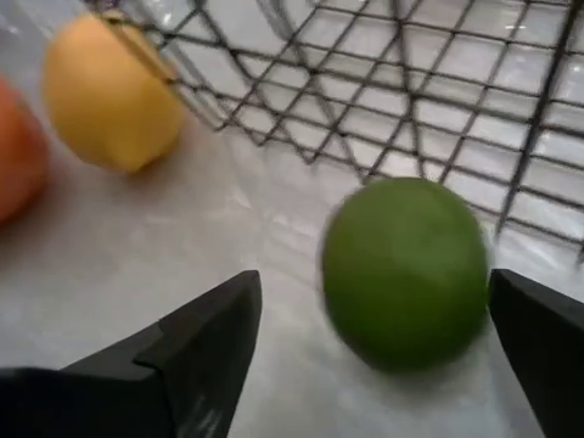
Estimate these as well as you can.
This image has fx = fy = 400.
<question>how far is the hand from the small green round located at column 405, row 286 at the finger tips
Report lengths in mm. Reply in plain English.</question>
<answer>The Euclidean distance from the gripper fingertips to the small green round located at column 405, row 286 is 12 mm.</answer>
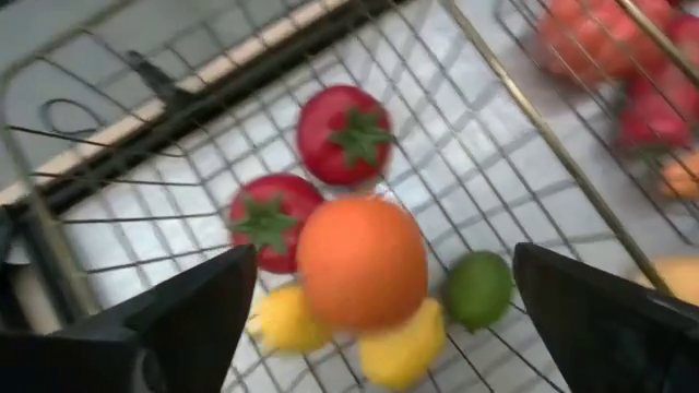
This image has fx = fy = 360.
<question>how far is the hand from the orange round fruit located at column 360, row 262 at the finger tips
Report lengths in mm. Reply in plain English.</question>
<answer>The Euclidean distance from the gripper fingertips to the orange round fruit located at column 360, row 262 is 67 mm.</answer>
